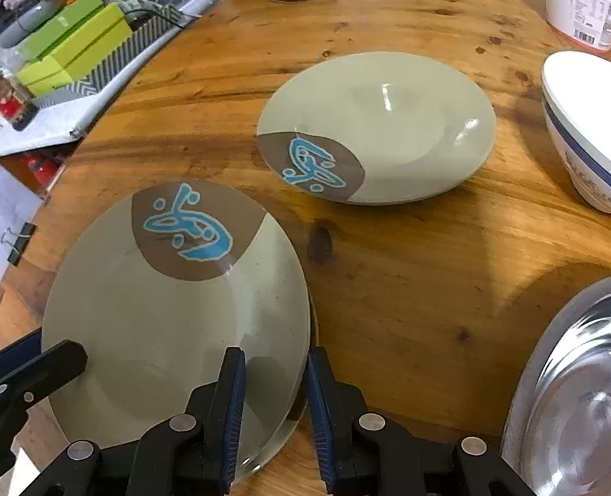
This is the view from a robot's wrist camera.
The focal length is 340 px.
The point at (418, 79) is at a depth of 21 centimeters.
In this image, the depth of the point at (528, 138) is roughly 18 centimeters.
The z-distance from the camera to the point at (439, 161) is 17 centimeters.
The estimated depth of the point at (302, 340) from the camera is 12 centimeters.
The camera sees the point at (535, 147) at a depth of 18 centimeters.
In the real scene, the point at (302, 340) and the point at (528, 138) are separated by 19 centimeters, point to point.
